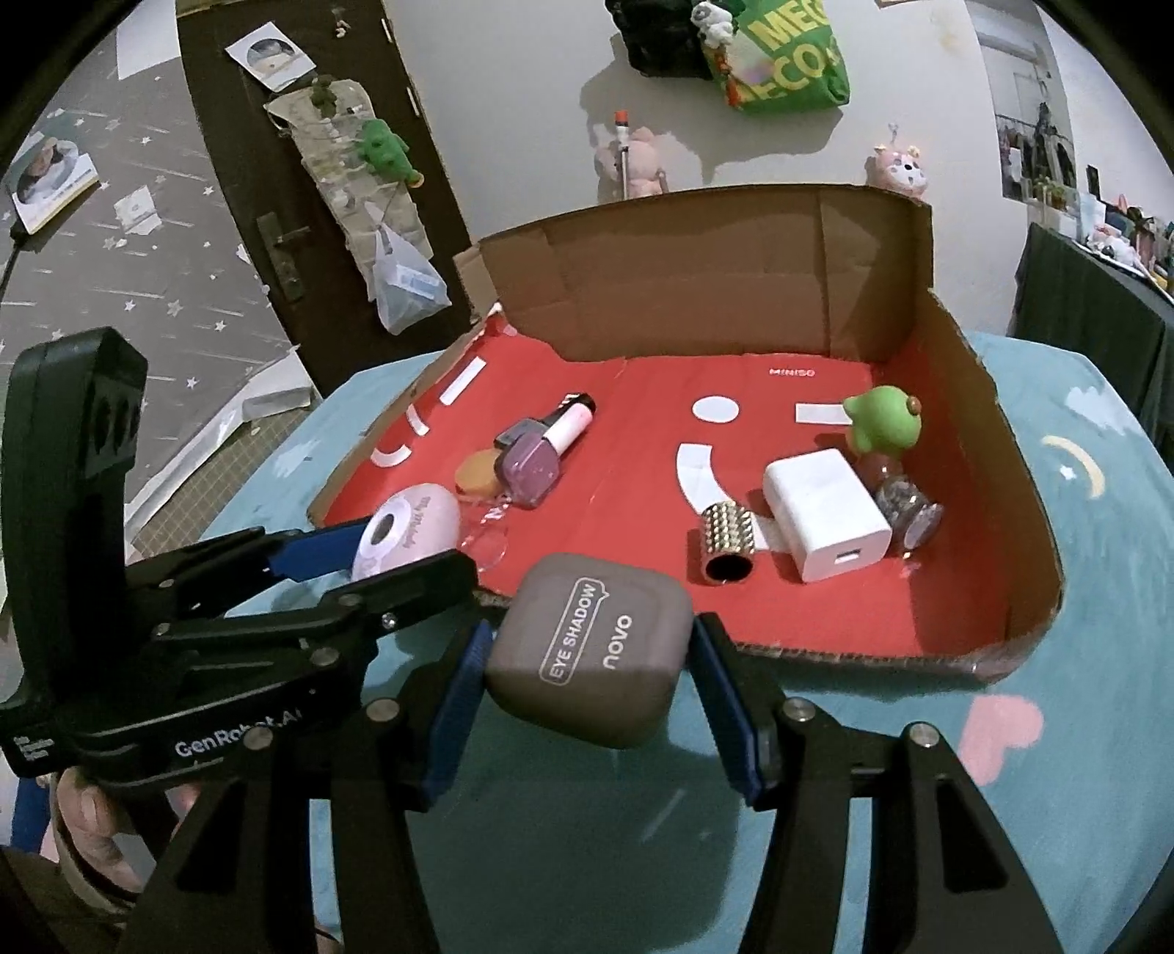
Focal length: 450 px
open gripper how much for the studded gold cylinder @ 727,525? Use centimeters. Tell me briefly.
I'd put it at 2.3 cm.

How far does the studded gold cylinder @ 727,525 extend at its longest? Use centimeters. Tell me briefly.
About 3.7 cm.

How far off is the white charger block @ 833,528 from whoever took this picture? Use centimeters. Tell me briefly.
Around 17.3 cm.

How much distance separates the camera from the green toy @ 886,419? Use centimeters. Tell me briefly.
Its depth is about 19.2 cm.

